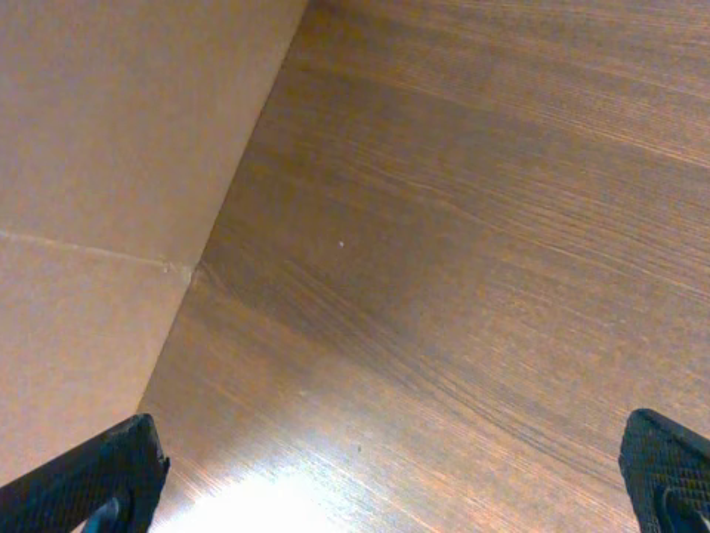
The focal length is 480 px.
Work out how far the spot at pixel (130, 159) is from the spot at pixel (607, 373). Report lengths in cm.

46.7

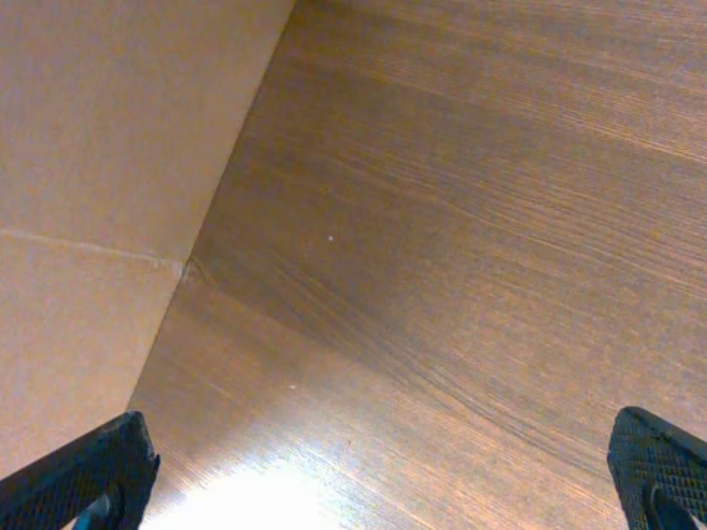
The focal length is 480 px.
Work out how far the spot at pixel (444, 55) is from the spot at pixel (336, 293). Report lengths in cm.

26.7

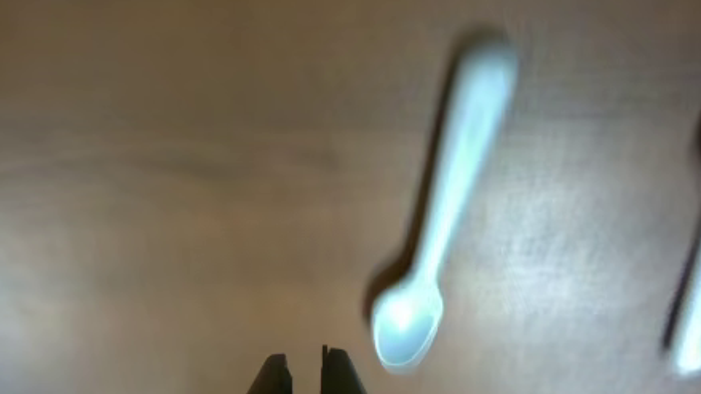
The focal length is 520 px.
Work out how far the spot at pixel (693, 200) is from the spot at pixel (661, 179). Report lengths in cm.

1.8

